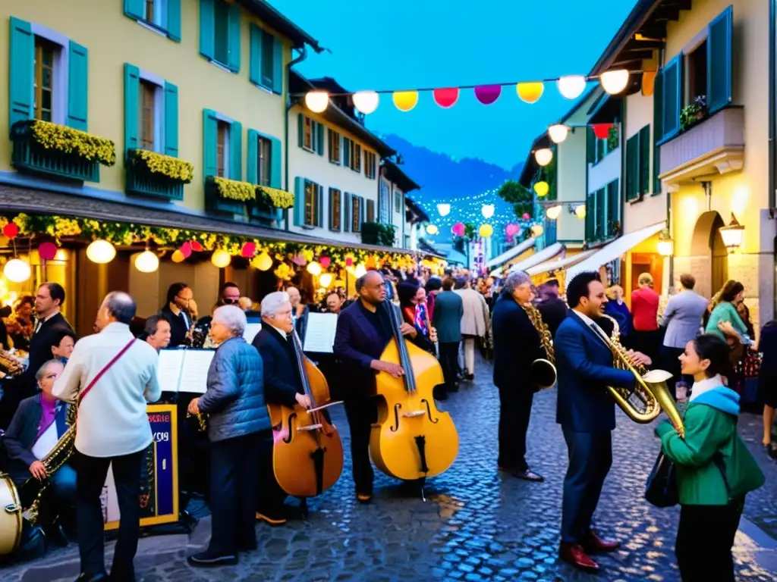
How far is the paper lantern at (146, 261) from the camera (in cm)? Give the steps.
Endpoints: (134, 261), (159, 261)
Real size ≈ 34.3 cm
Size in the image = 159 − 134 = 25 px
Focal length ≈ 820 px
Depth = focal length × real size / size in the image = 820 × 34.3 / 25 = 1125.0 cm
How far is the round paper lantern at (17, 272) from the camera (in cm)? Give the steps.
Endpoints: (3, 270), (31, 270)
Real size ≈ 32.2 cm
Size in the image = 31 − 3 = 28 px
Depth = focal length × real size / size in the image = 820 × 32.2 / 28 = 943.0 cm
